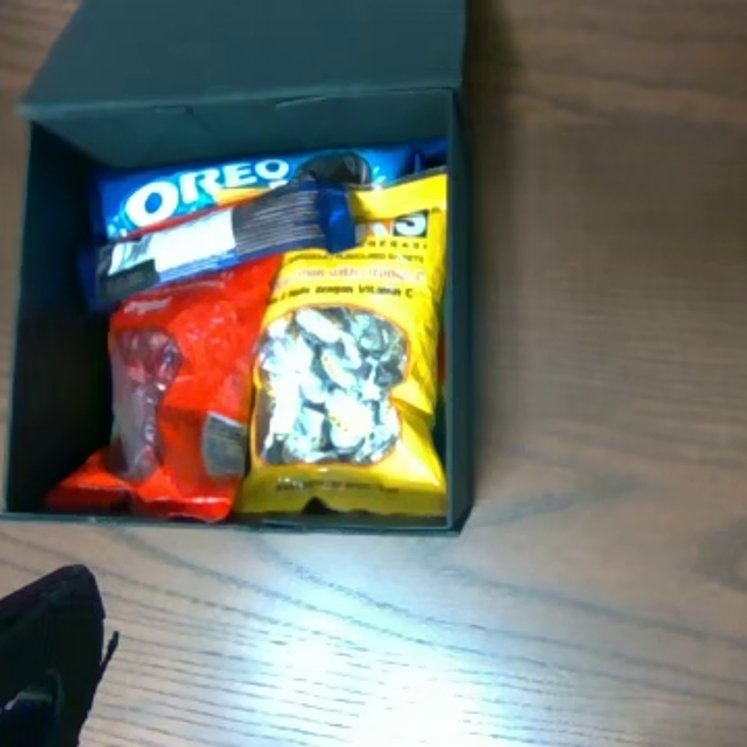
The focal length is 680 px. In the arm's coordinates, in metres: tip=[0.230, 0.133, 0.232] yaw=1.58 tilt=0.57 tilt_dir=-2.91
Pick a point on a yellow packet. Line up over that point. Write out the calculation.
Yellow packet: pixel (349, 341)
Where the gripper would land: (492, 502)
Gap right in the picture ≈ -0.059 m
Gap up in the picture ≈ 0.073 m
Picture right, in the arm's axes = (cos(yaw), sin(yaw)) = (cos(1.58), sin(1.58)) = (-0.009, 1.000)
Picture up, in the arm's axes = (-sin(yaw), cos(yaw)) = (-1.000, -0.009)
Move = gap right × picture right + gap up × picture up = -0.059 × (-0.009, 1.000) + 0.073 × (-1.000, -0.009) = (-0.072, -0.060) m
Goal = tip + move = (0.230, 0.133) + (-0.072, -0.060) = (0.158, 0.073) m
Length of the move = √((-0.072)² + (-0.060)²) = 0.094 m
Lined up before moving (within 0.02 m)? 0.094 ≥ 0.02, so no
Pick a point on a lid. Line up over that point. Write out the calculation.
Lid: pixel (146, 52)
Where the gripper would land: (492, 502)
Gap right in the picture ≈ -0.150 m
Gap up in the picture ≈ 0.203 m
Picture right, in the arm's axes = (cos(yaw), sin(yaw)) = (cos(1.58), sin(1.58)) = (-0.009, 1.000)
Picture up, in the arm's axes = (-sin(yaw), cos(yaw)) = (-1.000, -0.009)
Move = gap right × picture right + gap up × picture up = -0.150 × (-0.009, 1.000) + 0.203 × (-1.000, -0.009) = (-0.202, -0.152) m
Goal = tip + move = (0.230, 0.133) + (-0.202, -0.152) = (0.028, -0.019) m
Length of the move = √((-0.202)² + (-0.152)²) = 0.253 m
Lined up before moving (within 0.02 m)? 0.253 ≥ 0.02, so no
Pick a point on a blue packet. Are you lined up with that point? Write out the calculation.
Blue packet: pixel (146, 198)
Where the gripper would land: (492, 502)
Gap right in the picture ≈ -0.166 m
Gap up in the picture ≈ 0.149 m
Picture right, in the arm's axes = (cos(yaw), sin(yaw)) = (cos(1.58), sin(1.58)) = (-0.009, 1.000)
Picture up, in the arm's axes = (-sin(yaw), cos(yaw)) = (-1.000, -0.009)
Move = gap right × picture right + gap up × picture up = -0.166 × (-0.009, 1.000) + 0.149 × (-1.000, -0.009) = (-0.148, -0.167) m
Goal = tip + move = (0.230, 0.133) + (-0.148, -0.167) = (0.082, -0.034) m
Length of the move = √((-0.148)² + (-0.167)²) = 0.223 m
Lined up (within 0.02 m)? 0.223 ≥ 0.02, so no
